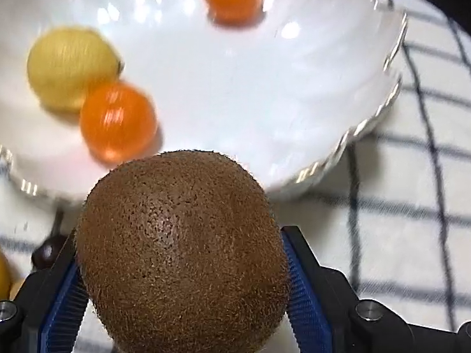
(1) A hand reaching in from which edge of the photo is more likely to knock the checked cloth @ (424, 211), right or left?
(A) left
(B) right
Solution: B
(2) A hand sweeping in sideways from the right side of the frame would come level with which one first, the brown kiwi @ (180, 254) or the lemon @ (70, 62)?
(A) the brown kiwi
(B) the lemon
Solution: A
(3) In a nearest-first ordering of the lemon @ (70, 62) and the brown kiwi @ (180, 254) by distance from the camera, would placing the brown kiwi @ (180, 254) first be wrong or correct?
(A) correct
(B) wrong
Solution: A
(4) Switching this landscape shot to portrait by rotating it 90 degrees to the left, is the brown kiwi @ (180, 254) above or below the lemon @ (70, 62)?
(A) below
(B) above
Solution: B
(5) For someone behind the camera facing the same way, is the checked cloth @ (424, 211) on their right-hand side?
(A) yes
(B) no
Solution: A
